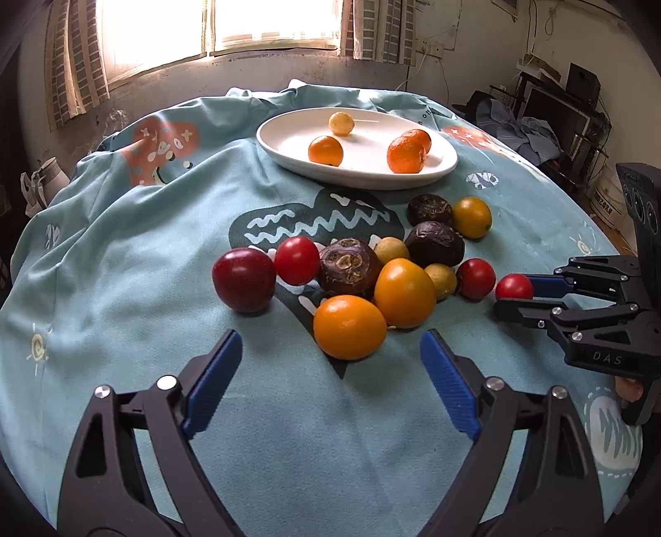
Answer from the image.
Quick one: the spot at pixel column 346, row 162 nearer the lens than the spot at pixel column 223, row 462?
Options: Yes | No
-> No
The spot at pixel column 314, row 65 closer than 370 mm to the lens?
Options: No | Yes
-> No
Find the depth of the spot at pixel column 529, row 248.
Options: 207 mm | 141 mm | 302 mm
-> 207 mm
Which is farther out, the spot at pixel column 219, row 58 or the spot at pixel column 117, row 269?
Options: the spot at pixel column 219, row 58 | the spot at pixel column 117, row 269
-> the spot at pixel column 219, row 58
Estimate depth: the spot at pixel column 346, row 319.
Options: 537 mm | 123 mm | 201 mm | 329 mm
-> 123 mm
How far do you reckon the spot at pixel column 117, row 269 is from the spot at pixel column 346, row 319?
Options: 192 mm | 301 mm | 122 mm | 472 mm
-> 192 mm
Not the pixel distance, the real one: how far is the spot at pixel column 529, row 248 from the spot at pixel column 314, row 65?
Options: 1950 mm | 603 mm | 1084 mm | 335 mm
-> 1084 mm
